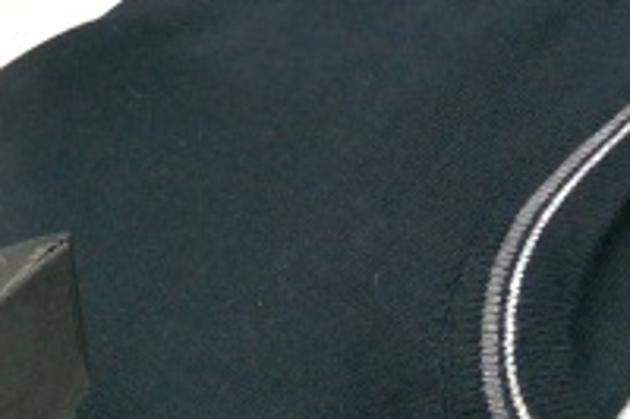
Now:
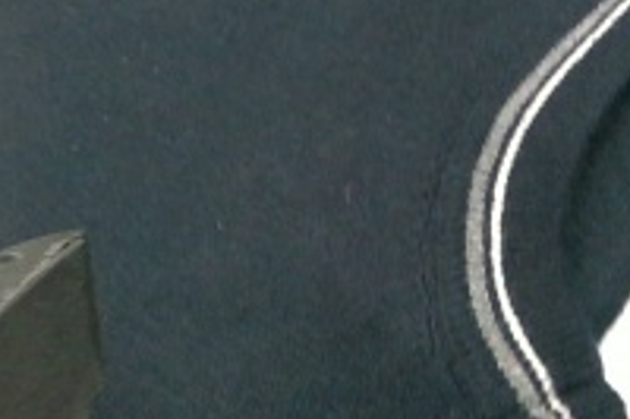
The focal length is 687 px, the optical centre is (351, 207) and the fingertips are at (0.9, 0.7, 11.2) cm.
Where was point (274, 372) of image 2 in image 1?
out of view
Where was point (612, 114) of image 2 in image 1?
[624, 218]
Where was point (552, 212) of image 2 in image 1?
[564, 307]
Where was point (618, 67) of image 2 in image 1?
out of view
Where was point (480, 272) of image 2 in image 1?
[493, 360]
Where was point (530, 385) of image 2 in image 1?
out of view
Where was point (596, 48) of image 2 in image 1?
[612, 155]
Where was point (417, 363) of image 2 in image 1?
out of view
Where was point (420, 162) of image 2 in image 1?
[444, 254]
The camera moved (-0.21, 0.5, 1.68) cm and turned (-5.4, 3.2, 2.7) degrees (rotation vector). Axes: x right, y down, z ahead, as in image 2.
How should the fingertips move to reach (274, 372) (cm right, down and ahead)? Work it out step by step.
In image 1: out of view, so can't triangulate
Estimated depth ≈ 14.4 cm
Right of the camera = (x − centre x) × depth ÷ focal length = (274 − 351) × 14.4 ÷ 687 = -1.6 cm
Down from the camera = (y − centre y) × depth ÷ focal length = (372 − 207) × 14.4 ÷ 687 = 3.5 cm
Offset = (right, down, depth) − fingertips = (-1.6, 3.5, 14.4) − (0.9, 0.7, 11.2) = (-2.5, 2.8, 3.2) cm
If I closed now, would that point be between the fingertips? no
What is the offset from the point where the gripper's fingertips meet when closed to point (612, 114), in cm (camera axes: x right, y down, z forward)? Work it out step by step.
In image 1: (624, 218)
Lens distortion: small
Without the rotation = (624, 218) rotated by (5.4, -3.2, -2.7) degrees = (580, 142)
Shift in x = 580 − 612 = -32 px
Pixels from centre = 580 − 351 = 229 px
Depth = (focal length × move right − pixels from centre × move ahead) ÷ shift = (687 × (-0.21) − 229 × 1.68) ÷ (-32) = (-144.27 − 384.72) ÷ (-32) = -528.99 ÷ (-32) = 16.5 cm
Right of the camera = (x − centre x) × depth ÷ focal length = (612 − 351) × 16.5 ÷ 687 = 6.3 cm
Down from the camera = (y − centre y) × depth ÷ focal length = (114 − 207) × 16.5 ÷ 687 = -2.2 cm
Offset = (right, down, depth) − fingertips = (6.3, -2.2, 16.5) − (0.9, 0.7, 11.2) = (5.4, -2.9, 5.3) cm
If I closed now, would that point be between the fingertips? no
